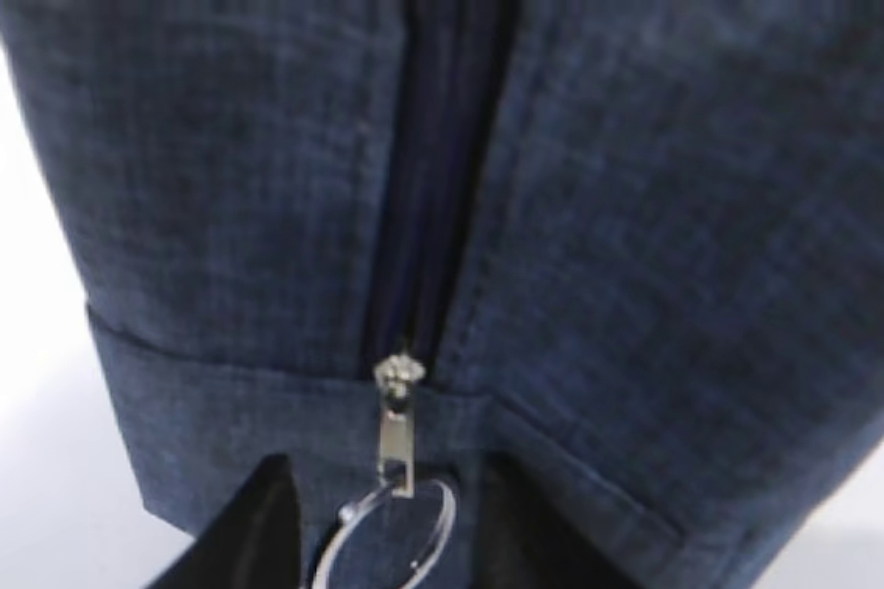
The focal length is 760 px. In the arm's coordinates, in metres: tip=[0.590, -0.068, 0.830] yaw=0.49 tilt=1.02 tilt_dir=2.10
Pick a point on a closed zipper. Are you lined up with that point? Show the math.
Closed zipper: pixel (424, 173)
Going straight down, the gripper lands at: (381, 506)
Gap right in the picture ≈ 0.008 m
Gap up in the picture ≈ 0.015 m
Picture right, in the arm's axes = (cos(yaw), sin(yaw)) = (cos(0.49), sin(0.49)) = (0.882, 0.471)
Picture up, in the arm's axes = (-sin(yaw), cos(yaw)) = (-0.471, 0.882)
Move = gap right * picture right + gap up * picture up = 0.008 * (0.882, 0.471) + 0.015 * (-0.471, 0.882) = (0.000, 0.017) m
New position = tip + move = (0.590, -0.068) + (0.000, 0.017) = (0.590, -0.051) m
Length of the move = sqrt(0.000^2 + 0.017^2) = 0.017 m
Lined up (within 0.02 m)? 0.017 < 0.02, so yes
